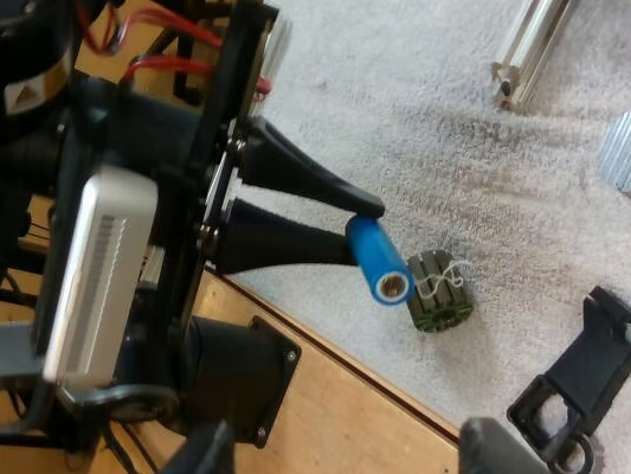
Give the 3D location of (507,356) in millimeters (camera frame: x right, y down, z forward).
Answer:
(119, 74, 447)

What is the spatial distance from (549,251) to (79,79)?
288 millimetres

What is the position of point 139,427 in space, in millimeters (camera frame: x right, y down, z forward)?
(-191, 206, 774)

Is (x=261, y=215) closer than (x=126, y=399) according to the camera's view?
Yes

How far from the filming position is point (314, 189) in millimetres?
327

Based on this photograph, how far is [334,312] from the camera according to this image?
577mm

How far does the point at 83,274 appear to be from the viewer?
0.849ft

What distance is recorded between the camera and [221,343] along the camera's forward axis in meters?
0.574

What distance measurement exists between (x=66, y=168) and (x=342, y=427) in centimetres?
32.3

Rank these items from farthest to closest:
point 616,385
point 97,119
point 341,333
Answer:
point 341,333, point 616,385, point 97,119

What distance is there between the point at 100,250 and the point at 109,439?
514 millimetres

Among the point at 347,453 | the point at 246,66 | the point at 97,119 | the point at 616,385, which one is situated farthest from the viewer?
the point at 347,453

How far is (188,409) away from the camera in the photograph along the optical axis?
1.823ft

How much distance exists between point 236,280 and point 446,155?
265mm

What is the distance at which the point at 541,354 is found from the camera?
1.408 feet

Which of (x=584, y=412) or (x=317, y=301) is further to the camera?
(x=317, y=301)

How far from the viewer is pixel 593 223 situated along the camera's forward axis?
42.7 cm

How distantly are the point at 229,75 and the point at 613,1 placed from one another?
27.6cm

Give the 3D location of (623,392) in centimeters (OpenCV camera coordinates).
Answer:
(16.5, 8.3, 38.7)

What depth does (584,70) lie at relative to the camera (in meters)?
0.463

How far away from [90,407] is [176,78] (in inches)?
78.65

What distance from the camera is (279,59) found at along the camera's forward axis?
0.743m

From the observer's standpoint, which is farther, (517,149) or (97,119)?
(517,149)
